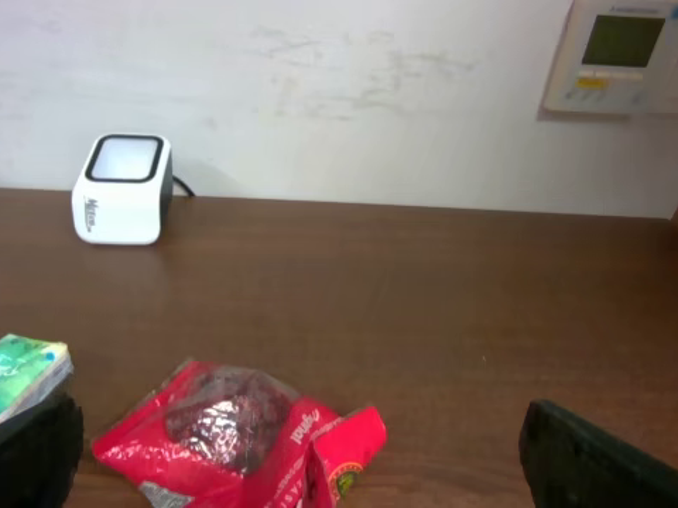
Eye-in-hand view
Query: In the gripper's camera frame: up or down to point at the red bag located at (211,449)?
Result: Down
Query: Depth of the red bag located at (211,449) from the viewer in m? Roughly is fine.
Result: 0.24 metres
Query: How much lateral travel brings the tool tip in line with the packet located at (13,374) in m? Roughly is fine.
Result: 0.18 metres to the left
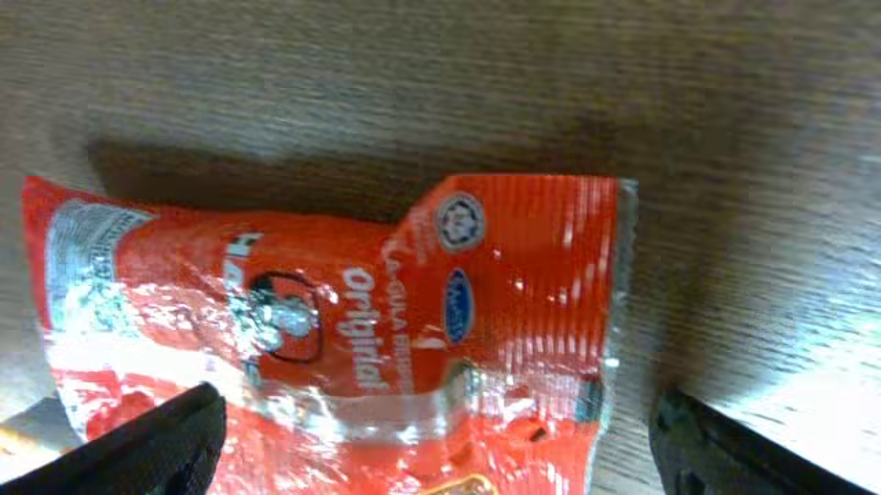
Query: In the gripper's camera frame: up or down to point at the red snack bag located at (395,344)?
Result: Up
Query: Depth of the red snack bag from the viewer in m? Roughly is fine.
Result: 0.08 metres
